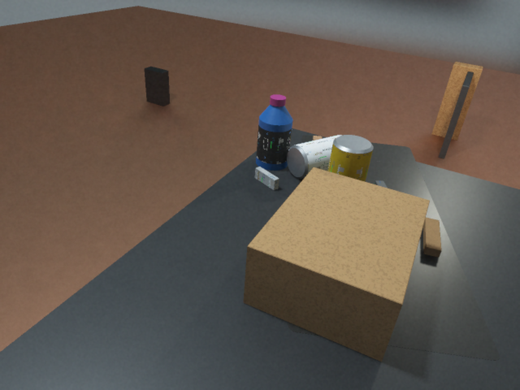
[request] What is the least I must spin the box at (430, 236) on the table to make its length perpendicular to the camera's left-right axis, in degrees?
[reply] roughly 15 deg
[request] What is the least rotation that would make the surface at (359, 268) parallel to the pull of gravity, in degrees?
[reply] roughly 90 deg
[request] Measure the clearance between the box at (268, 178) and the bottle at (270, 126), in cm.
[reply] roughly 3.2 cm
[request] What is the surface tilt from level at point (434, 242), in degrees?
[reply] roughly 0 deg
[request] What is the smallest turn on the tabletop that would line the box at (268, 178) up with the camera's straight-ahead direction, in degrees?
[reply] roughly 43 deg
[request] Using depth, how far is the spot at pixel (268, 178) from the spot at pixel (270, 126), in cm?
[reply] roughly 10.0 cm
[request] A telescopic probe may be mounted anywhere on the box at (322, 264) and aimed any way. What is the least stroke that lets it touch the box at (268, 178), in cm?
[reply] roughly 9.2 cm
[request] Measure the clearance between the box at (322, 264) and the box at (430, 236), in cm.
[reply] roughly 1.6 cm
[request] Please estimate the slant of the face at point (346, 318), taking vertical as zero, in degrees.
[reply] roughly 0 deg
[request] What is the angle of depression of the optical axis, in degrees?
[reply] roughly 32 deg
